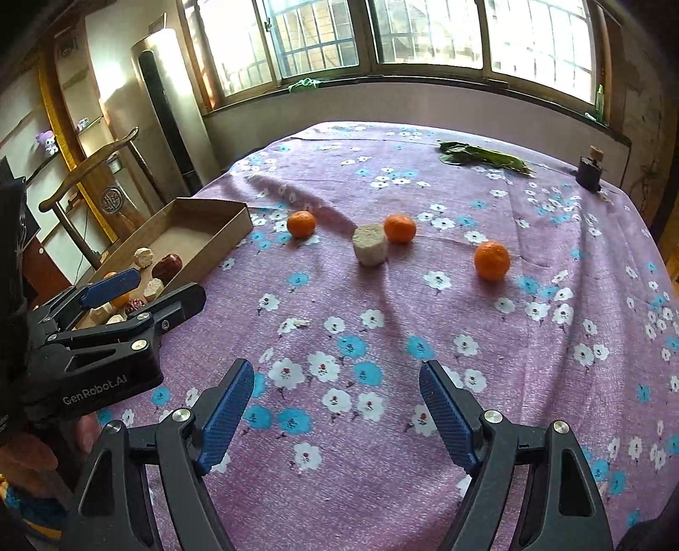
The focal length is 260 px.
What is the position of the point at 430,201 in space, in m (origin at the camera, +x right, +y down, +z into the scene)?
(0.126, -0.122, 0.318)

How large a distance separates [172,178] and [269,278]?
6.920 feet

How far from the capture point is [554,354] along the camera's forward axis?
0.139 meters

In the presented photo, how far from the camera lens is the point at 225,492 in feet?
0.441

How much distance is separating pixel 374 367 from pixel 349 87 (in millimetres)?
1407

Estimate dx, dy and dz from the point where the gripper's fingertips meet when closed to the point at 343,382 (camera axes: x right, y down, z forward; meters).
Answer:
(0.005, 0.030, 0.054)

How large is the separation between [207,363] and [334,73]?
5.333 feet

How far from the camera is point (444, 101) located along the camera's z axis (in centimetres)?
88.2

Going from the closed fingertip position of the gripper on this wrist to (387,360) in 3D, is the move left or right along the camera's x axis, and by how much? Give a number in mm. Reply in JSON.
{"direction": "right", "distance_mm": 37}

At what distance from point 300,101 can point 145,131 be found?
1306 mm

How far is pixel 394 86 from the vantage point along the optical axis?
0.941 meters

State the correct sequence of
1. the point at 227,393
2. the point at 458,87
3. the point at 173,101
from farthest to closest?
the point at 173,101 → the point at 458,87 → the point at 227,393

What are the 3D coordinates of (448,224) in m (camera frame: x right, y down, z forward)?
(0.134, -0.081, 0.281)

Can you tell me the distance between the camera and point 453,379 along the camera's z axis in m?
0.169

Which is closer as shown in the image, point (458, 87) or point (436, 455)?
point (436, 455)

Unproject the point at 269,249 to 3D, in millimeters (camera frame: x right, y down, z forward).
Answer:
(-80, -52, 305)

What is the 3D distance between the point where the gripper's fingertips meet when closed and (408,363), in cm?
6.9

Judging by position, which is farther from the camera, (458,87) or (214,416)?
(458,87)

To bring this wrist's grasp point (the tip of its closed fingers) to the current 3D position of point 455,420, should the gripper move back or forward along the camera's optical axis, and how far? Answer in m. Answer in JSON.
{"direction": "back", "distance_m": 0.056}

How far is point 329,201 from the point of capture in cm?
31.6

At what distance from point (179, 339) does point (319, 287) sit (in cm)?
15.7

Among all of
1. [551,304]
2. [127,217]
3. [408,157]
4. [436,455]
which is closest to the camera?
[436,455]

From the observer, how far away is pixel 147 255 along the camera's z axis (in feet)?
1.044

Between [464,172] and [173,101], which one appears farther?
[173,101]

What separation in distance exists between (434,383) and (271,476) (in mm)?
131

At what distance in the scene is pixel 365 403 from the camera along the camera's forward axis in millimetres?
170

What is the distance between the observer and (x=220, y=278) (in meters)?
0.285
